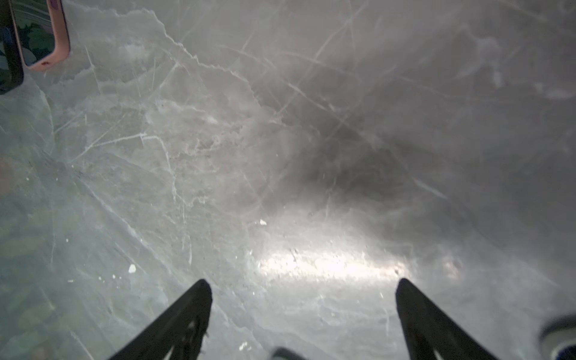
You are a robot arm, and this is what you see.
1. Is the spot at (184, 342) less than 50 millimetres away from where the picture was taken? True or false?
False
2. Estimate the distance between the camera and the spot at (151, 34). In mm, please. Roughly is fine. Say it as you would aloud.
One hundred eighty-four millimetres
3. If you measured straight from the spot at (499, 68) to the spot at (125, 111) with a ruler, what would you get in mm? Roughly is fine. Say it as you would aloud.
Three hundred one millimetres
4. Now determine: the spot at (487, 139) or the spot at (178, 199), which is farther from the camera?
The spot at (178, 199)
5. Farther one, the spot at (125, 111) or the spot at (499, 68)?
The spot at (125, 111)
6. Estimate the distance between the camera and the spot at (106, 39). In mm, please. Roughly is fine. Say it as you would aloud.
Two hundred three millimetres
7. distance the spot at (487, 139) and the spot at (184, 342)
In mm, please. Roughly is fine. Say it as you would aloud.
One hundred seventy-five millimetres
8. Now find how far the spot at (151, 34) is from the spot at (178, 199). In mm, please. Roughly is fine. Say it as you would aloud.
One hundred forty-five millimetres
